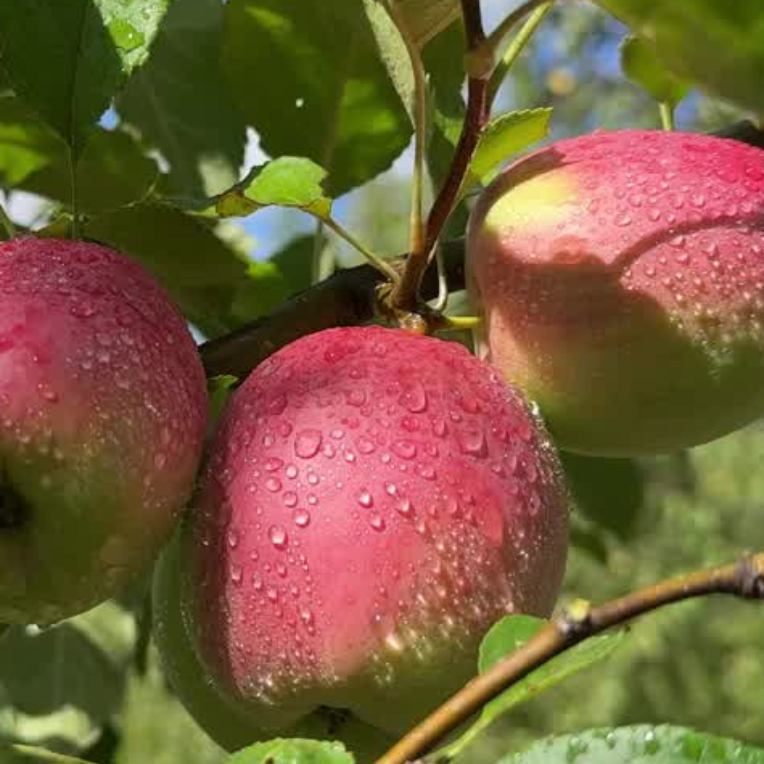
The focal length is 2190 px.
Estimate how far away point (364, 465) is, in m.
0.411
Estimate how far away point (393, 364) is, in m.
0.420
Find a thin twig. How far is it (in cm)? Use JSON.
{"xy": [464, 139], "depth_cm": 41.4}
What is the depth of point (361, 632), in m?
0.406
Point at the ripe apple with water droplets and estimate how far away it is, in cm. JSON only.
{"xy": [359, 539], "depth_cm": 40.6}
